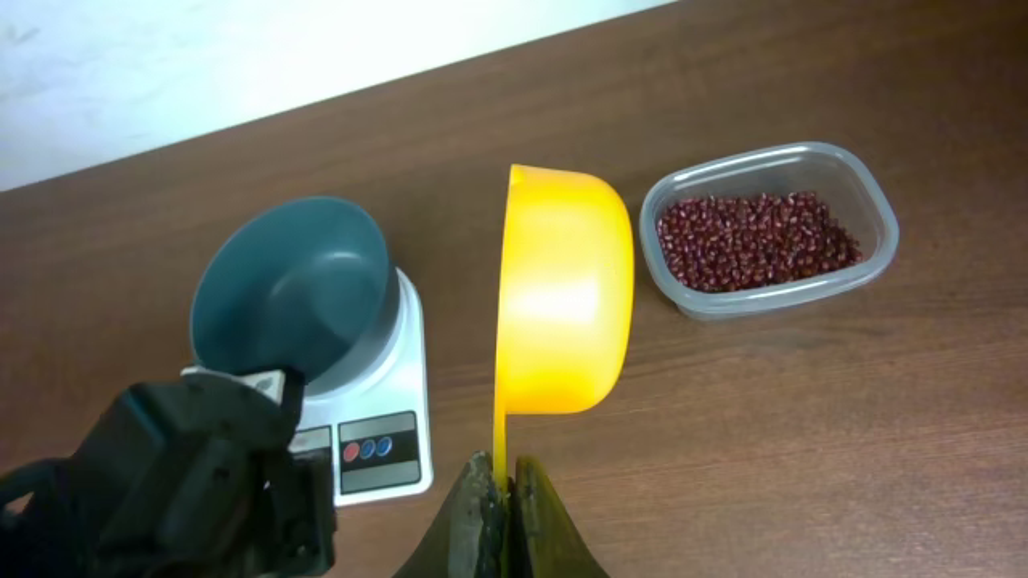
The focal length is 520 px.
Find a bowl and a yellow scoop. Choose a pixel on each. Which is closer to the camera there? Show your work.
Bowl: pixel (819, 167), depth ≈ 38.7 cm
Yellow scoop: pixel (566, 267), depth ≈ 10.1 cm
Comparison: 10.1 < 38.7
Closer to the camera: yellow scoop
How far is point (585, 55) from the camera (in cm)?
58.8
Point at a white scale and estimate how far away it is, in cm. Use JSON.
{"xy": [362, 426], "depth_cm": 42.3}
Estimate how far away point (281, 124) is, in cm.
65.8
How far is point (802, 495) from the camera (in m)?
0.350
